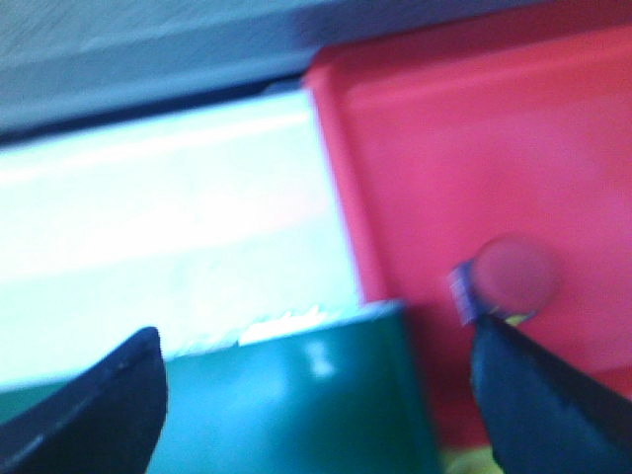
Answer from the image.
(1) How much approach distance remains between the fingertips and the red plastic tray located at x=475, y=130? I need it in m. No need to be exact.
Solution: I'd say 0.22m.
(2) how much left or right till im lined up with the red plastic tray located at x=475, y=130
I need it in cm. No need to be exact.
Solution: Just about 10cm right.
